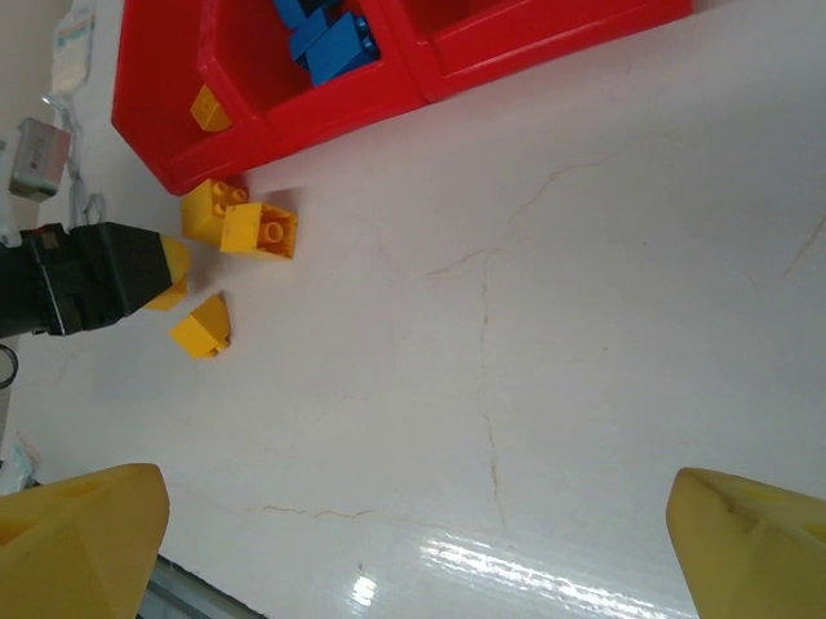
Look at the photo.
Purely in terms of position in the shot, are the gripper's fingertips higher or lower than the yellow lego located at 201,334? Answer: lower
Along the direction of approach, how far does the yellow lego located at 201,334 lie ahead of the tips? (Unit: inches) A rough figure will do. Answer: 10
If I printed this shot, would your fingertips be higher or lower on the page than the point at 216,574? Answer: higher
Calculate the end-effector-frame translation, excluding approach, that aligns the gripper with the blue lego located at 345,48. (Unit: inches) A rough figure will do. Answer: left: 2, then up: 3
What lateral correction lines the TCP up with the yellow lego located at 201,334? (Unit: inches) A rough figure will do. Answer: left: 6
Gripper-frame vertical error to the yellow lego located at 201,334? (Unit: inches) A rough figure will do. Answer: down: 4
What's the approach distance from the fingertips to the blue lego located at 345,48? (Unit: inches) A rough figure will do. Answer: 10
